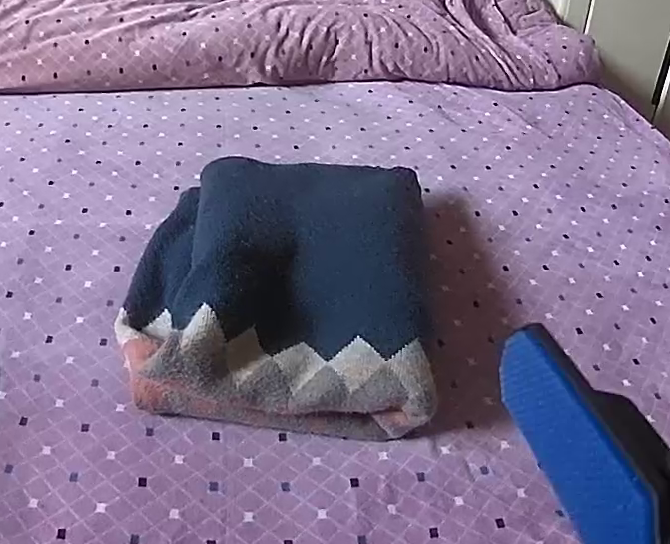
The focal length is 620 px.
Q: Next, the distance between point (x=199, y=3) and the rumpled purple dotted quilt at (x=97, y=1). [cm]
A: 17.5 cm
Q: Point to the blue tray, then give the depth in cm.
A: I can't answer that: there isn't a blue tray in the photo.
